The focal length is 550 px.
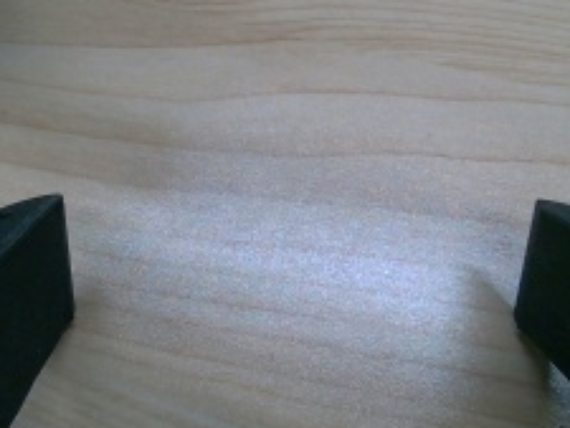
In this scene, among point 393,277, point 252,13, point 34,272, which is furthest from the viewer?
point 252,13

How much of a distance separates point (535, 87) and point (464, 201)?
0.030 metres

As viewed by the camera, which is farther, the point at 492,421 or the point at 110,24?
the point at 110,24

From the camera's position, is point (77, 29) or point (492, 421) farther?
point (77, 29)

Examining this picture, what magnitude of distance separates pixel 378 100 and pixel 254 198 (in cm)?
3.0

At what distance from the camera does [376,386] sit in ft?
0.255

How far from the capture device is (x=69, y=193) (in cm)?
8.7

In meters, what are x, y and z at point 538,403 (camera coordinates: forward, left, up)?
(0.079, -0.034, -0.026)

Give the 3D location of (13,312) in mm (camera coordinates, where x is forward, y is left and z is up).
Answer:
(55, 28, -10)

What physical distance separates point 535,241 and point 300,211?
0.034 meters

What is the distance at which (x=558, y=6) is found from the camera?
11.4 cm

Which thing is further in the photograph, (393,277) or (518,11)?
(518,11)

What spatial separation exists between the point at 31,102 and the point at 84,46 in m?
0.015

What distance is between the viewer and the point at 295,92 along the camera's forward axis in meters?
0.099

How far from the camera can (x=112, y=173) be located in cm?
8.9

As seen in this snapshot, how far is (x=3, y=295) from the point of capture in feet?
0.175

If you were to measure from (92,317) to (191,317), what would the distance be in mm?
14

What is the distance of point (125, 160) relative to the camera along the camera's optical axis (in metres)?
0.090

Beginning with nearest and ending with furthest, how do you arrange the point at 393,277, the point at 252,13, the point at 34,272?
the point at 34,272 → the point at 393,277 → the point at 252,13

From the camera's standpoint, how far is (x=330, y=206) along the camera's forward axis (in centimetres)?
8.9

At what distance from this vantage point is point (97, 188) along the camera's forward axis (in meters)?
0.087

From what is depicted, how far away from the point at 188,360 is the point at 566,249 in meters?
0.050

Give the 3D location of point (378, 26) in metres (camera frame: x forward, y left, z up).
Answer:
(0.108, -0.018, 0.037)
